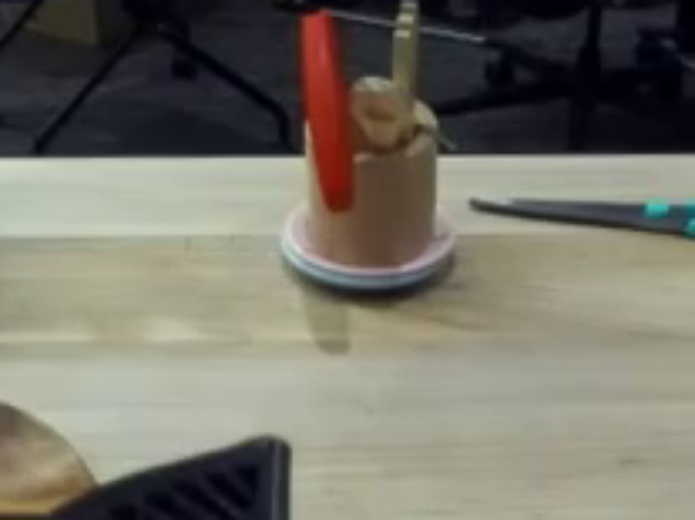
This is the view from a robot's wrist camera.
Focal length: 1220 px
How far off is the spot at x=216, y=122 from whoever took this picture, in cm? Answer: roughly 263.8 centimetres
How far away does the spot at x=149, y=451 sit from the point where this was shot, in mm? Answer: roughly 455 millimetres
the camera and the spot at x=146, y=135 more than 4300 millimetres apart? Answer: no
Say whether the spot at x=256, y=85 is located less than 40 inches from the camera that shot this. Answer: no
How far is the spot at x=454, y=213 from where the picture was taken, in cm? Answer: roughly 62.6 centimetres
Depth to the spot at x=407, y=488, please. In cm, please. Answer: roughly 44.4 centimetres
